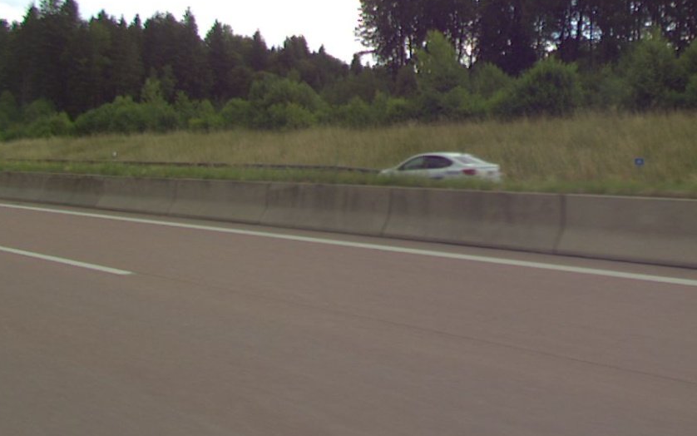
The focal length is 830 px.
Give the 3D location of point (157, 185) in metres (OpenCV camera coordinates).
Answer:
(-4.28, -0.78, 19.87)

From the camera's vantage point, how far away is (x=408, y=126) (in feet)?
178

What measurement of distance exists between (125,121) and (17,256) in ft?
235

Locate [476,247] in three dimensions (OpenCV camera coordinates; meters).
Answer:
(1.89, 0.43, 12.13)

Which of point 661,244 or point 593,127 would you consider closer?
point 661,244

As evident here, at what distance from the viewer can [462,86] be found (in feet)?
177

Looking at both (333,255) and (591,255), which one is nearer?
(591,255)

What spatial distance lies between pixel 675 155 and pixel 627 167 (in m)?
2.15

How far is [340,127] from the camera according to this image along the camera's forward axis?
64.5 meters

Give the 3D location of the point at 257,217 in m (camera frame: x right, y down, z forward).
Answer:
(-1.70, -0.02, 16.60)

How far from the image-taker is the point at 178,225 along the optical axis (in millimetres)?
17844

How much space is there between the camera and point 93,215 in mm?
21104

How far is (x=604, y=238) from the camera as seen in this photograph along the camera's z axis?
34.9 ft

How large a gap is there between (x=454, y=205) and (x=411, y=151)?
3513 cm

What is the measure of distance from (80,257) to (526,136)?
110ft

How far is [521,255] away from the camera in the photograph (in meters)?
11.4

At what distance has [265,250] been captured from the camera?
41.9 ft

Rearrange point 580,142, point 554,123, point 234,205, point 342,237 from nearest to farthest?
1. point 342,237
2. point 234,205
3. point 580,142
4. point 554,123

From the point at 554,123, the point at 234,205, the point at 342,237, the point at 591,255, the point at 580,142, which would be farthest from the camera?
the point at 554,123

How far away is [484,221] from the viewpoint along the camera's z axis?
40.2 feet

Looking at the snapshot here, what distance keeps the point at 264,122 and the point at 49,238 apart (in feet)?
168

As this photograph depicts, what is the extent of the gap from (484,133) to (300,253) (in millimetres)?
35586

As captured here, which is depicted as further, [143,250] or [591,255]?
[143,250]
